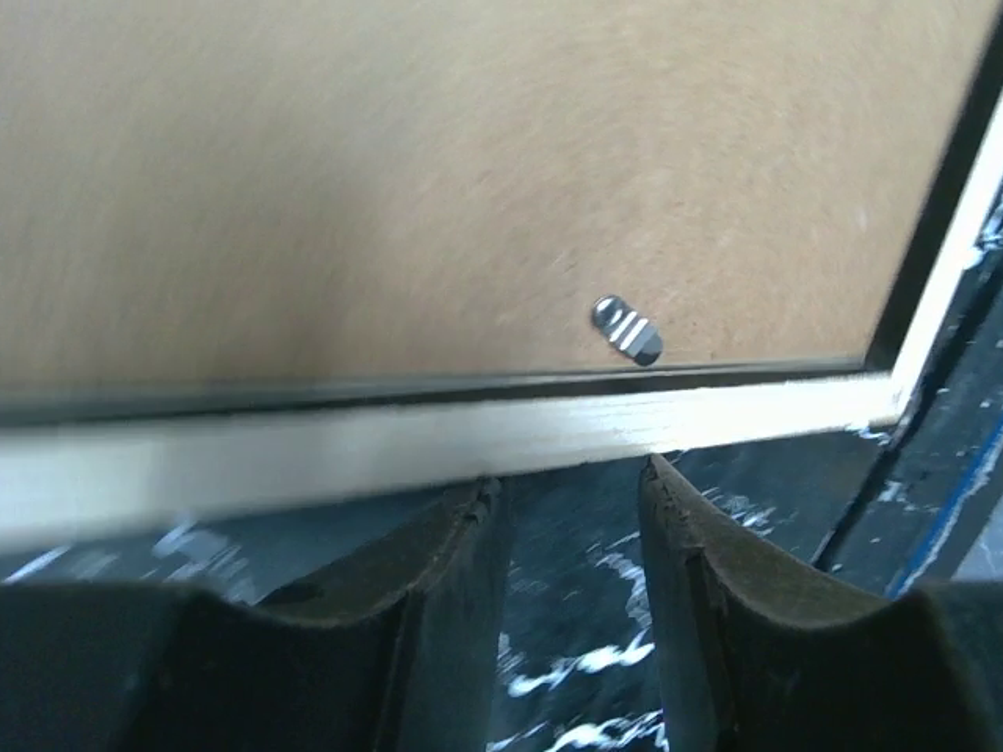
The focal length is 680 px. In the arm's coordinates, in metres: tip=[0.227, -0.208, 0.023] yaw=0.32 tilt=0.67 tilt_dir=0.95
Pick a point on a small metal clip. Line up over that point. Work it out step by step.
Small metal clip: pixel (629, 329)
Spot straight below the gripper: (558, 450)
Gap right in the picture ≈ 0.022 m
Gap up in the picture ≈ 0.022 m
Picture right, in the arm's axes = (cos(yaw), sin(yaw)) = (cos(0.32), sin(0.32)) = (0.949, 0.315)
Picture up, in the arm's axes = (-sin(yaw), cos(yaw)) = (-0.315, 0.949)
Move = gap right × picture right + gap up × picture up = 0.022 × (0.949, 0.315) + 0.022 × (-0.315, 0.949) = (0.014, 0.028) m
Goal = tip + move = (0.227, -0.208) + (0.014, 0.028) = (0.241, -0.180) m
Distance to move = √(0.014² + 0.028²) = 0.031 m
Lined up before the move (within 0.02 m)? 0.031 ≥ 0.02, so no
